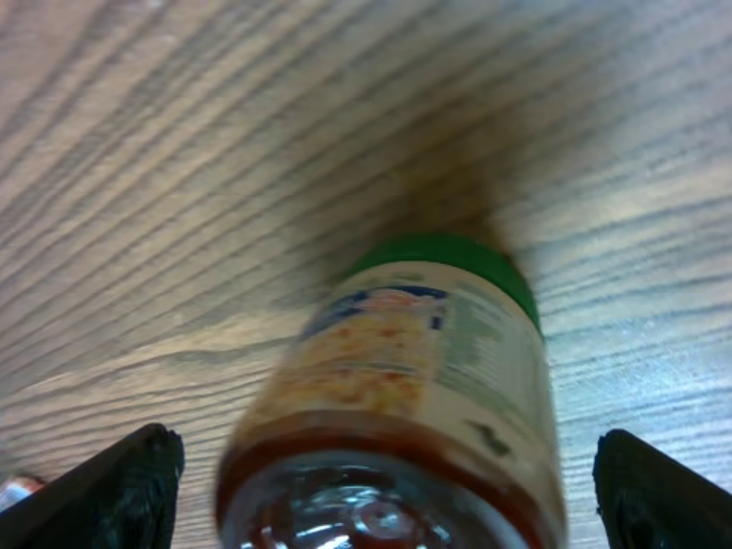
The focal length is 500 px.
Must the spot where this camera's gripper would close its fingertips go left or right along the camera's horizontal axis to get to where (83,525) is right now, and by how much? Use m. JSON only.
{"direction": "left", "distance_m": 0.045}

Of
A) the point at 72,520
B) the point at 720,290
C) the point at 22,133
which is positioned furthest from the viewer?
the point at 22,133

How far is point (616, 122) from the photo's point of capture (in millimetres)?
121

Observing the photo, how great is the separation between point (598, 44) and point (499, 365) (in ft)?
0.266

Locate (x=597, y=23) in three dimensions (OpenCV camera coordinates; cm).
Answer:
(5.5, -6.0, 11.4)

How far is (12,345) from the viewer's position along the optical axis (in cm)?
21.2

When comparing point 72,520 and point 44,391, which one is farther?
point 44,391

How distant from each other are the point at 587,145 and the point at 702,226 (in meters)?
0.038

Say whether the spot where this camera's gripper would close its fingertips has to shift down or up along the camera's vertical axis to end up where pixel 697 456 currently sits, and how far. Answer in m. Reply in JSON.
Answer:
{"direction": "down", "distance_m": 0.026}

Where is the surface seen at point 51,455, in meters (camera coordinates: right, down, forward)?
(-0.146, 0.084, 0.239)

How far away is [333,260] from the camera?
15.8 centimetres

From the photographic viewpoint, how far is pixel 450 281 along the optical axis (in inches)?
4.79

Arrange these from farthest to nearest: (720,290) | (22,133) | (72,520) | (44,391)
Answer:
(44,391) → (22,133) → (720,290) → (72,520)

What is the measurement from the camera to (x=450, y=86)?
0.128 m

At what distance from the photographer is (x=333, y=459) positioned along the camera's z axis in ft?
0.265

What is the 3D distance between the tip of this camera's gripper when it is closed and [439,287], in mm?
41

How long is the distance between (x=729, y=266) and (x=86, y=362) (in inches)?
9.01

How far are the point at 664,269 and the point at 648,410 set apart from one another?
1.95 inches

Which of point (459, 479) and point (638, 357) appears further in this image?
point (638, 357)

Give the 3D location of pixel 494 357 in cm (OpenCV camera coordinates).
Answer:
(2.7, 1.8, 10.3)

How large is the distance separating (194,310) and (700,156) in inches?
6.45

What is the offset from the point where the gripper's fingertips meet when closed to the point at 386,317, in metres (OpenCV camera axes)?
(-0.001, -0.025, 0.013)

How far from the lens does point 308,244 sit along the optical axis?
0.158m

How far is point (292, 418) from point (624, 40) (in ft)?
0.372

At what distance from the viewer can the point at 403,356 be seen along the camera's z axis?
96 mm

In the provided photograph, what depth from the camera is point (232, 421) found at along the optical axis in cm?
20.0

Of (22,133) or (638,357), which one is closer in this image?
(638,357)
